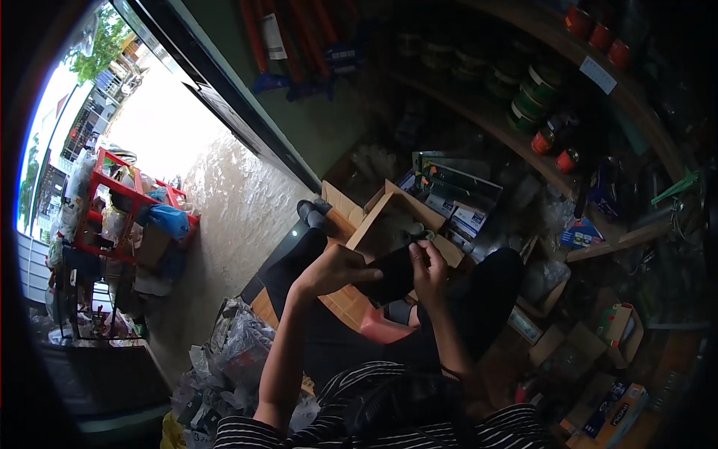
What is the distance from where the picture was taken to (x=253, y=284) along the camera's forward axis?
3.640ft

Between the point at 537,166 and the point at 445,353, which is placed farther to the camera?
the point at 537,166

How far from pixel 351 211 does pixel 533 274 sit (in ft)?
2.68

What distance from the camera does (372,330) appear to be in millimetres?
574

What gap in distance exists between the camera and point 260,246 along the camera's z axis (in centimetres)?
119.4

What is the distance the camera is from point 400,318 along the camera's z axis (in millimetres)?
748

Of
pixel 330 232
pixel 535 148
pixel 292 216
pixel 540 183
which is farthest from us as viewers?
pixel 292 216

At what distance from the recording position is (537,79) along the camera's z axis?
33.3 centimetres

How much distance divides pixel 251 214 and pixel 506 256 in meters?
1.33

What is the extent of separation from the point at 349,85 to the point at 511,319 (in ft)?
3.42

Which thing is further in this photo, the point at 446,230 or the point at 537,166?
the point at 446,230

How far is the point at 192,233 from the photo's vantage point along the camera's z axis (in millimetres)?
1261

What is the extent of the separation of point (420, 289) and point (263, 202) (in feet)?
3.89

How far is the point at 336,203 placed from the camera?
0.98m

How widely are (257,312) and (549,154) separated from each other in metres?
1.41

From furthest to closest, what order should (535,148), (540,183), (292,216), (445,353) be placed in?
1. (292,216)
2. (540,183)
3. (535,148)
4. (445,353)

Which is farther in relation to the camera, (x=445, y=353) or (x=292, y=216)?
(x=292, y=216)

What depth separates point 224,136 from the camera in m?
1.50

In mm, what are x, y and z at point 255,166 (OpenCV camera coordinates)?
(-775, -429, 1357)

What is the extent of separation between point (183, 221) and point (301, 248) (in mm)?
837

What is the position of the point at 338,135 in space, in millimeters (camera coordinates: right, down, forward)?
(-129, -370, 835)

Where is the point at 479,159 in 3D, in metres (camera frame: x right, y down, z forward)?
(0.413, -0.273, 0.787)

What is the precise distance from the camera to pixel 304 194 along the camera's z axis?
48.87 inches
